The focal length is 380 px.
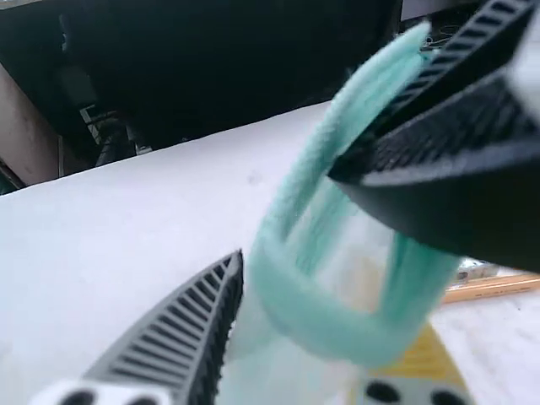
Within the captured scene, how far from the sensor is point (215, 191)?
39.4cm

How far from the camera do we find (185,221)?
1.214 ft

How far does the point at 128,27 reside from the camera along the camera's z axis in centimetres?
43.2

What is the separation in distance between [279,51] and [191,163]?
19.0cm

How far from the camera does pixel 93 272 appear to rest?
0.345 metres

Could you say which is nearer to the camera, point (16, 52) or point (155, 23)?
point (155, 23)

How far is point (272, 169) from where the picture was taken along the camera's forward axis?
0.404 metres

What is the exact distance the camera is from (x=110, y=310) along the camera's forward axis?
0.311m

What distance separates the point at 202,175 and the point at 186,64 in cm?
16.0

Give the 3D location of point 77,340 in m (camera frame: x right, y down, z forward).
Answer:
(-0.148, 0.110, 0.296)

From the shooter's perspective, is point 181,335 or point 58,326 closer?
point 181,335

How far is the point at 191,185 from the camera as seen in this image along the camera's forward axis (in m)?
0.410

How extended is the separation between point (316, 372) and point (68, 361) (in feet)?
0.617

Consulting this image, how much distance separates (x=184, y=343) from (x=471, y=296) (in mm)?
231

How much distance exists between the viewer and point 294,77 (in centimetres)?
53.5

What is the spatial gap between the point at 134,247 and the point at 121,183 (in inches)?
4.28

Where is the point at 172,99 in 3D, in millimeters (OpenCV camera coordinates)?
(-134, -138, 531)

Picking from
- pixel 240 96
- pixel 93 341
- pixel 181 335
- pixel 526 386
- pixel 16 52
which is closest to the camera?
pixel 181 335

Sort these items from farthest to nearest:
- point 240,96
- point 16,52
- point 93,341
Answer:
point 16,52 > point 240,96 > point 93,341

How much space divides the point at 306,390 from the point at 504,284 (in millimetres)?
148

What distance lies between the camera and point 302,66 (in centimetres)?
52.4

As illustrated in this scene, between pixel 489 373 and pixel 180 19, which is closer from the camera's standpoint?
pixel 489 373

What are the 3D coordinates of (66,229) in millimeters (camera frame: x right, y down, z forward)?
(-209, 33, 395)
